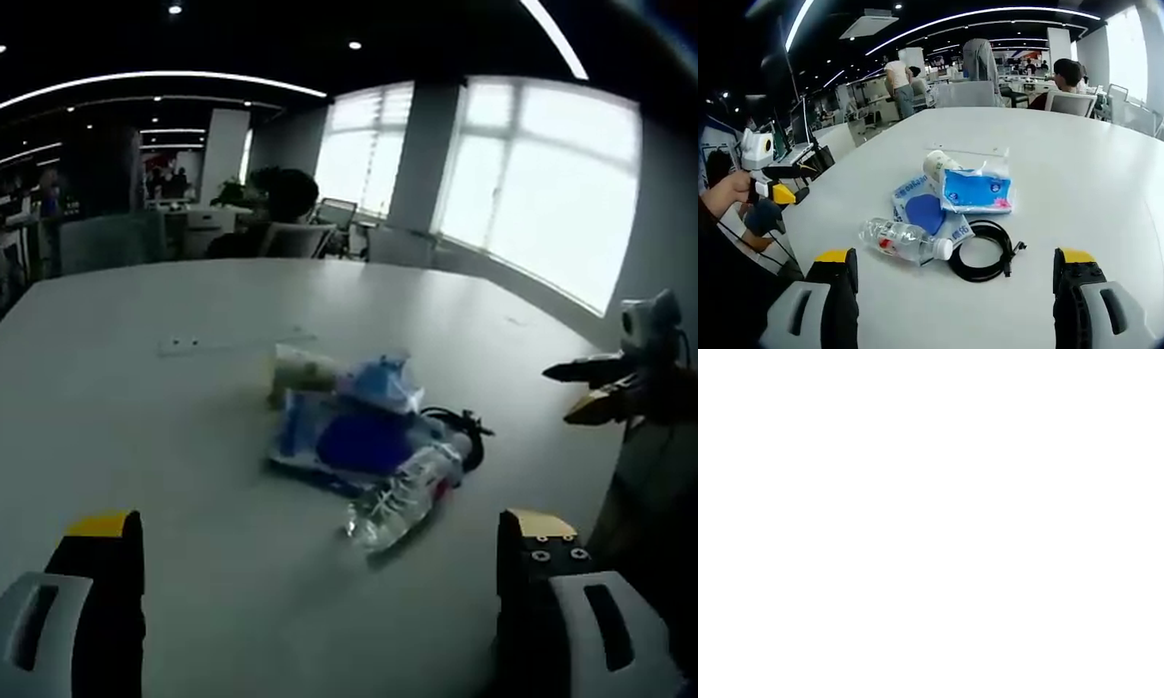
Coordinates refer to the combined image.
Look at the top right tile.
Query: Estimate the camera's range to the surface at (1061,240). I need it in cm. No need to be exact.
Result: 23cm.
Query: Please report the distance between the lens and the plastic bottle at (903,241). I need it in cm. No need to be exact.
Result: 26cm.
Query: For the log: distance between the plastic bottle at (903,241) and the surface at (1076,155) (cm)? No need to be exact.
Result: 58cm.
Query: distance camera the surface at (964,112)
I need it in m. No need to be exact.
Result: 1.00m.
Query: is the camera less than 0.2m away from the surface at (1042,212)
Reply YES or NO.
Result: NO.
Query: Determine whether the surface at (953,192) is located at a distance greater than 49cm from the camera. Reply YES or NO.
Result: NO.
